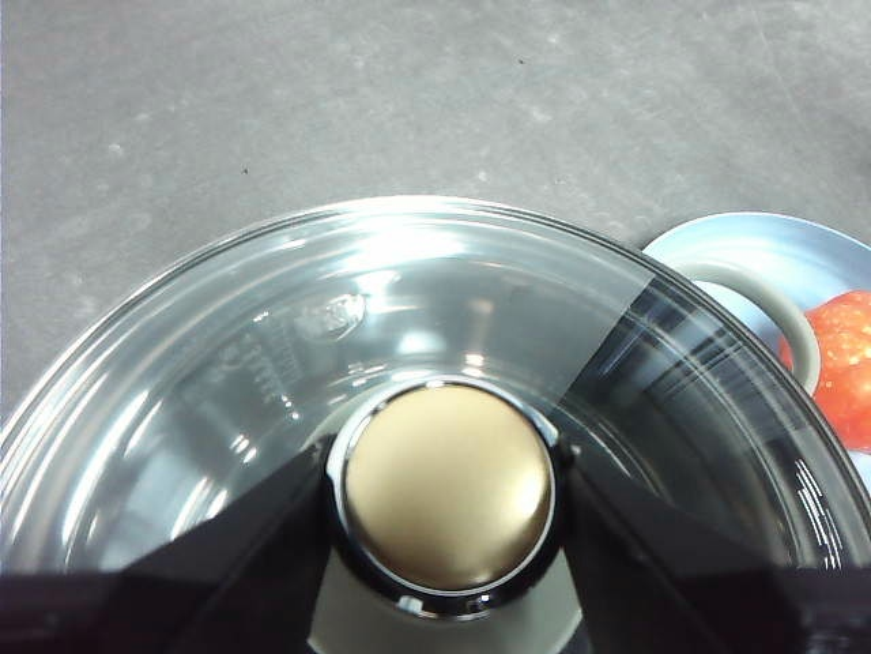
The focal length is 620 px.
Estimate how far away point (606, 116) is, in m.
0.459
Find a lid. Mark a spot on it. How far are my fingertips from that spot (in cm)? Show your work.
Where the fingertips would meet: at (445, 452), depth ≈ 13.3 cm
Lid: at (240, 357), depth ≈ 21.9 cm
Forward = object depth - fingertip depth = 21.9 - 13.3 = 8.6 cm
Right of the fingertips ≈ -7.2 cm
Down from the fingertips ≈ -1.6 cm
Total distance = √(forward² + right² + down²) = √(8.6² + (-7.2)² + (-1.6)²) = 11.3 cm
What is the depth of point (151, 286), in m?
0.200
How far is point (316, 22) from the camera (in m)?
0.500
